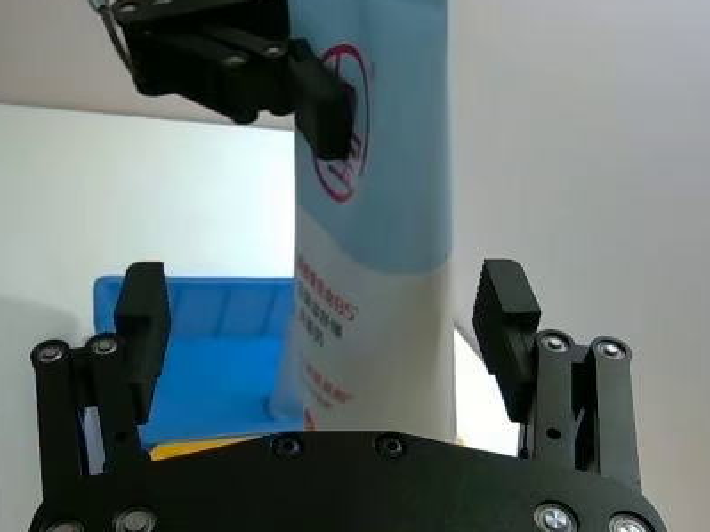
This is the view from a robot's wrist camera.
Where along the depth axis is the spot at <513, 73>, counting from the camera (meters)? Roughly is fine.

0.73 m

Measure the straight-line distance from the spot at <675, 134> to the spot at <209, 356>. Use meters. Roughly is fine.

0.43 m

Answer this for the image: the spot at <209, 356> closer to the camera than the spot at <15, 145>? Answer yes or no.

yes

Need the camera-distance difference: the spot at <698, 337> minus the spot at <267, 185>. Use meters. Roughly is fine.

-0.34 m

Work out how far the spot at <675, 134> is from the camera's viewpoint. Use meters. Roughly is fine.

0.58 m

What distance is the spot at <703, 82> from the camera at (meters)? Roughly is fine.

0.55 m

